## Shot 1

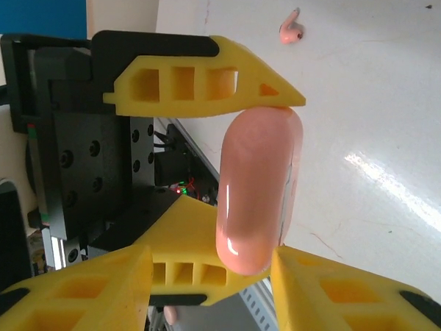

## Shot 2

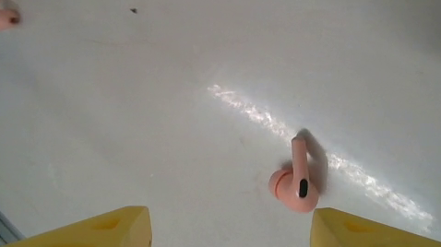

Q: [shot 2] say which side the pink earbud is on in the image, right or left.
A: Right
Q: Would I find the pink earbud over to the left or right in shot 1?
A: Right
